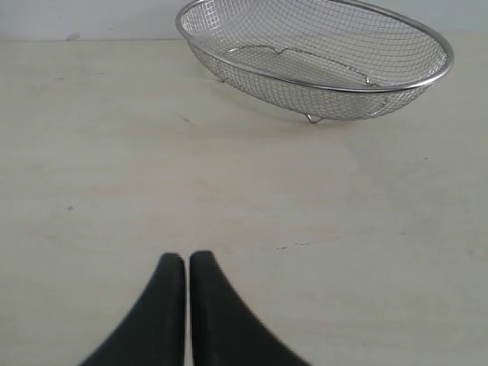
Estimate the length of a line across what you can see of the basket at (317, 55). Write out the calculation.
Physical size ≈ 27.7 cm
Edges: (178, 31), (437, 81)
Size in the image = √((437 − 178)² + (81 − 31)²) = 264 px
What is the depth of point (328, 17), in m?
0.635
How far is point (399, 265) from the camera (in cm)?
33.1
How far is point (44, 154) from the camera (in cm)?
45.6
